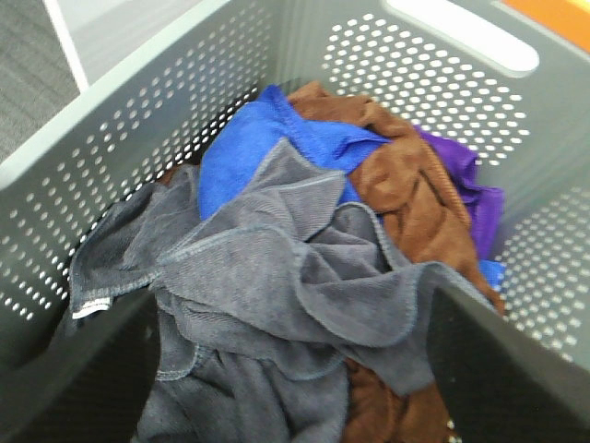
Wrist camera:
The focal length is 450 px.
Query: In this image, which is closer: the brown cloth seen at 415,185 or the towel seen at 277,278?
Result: the towel
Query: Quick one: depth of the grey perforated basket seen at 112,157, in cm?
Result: 26.4 centimeters
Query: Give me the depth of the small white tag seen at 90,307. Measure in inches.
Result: 10.6 inches
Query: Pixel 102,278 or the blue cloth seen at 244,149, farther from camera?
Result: the blue cloth seen at 244,149
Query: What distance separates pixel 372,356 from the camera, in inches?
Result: 9.9 inches
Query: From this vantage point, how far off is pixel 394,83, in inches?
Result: 15.0 inches
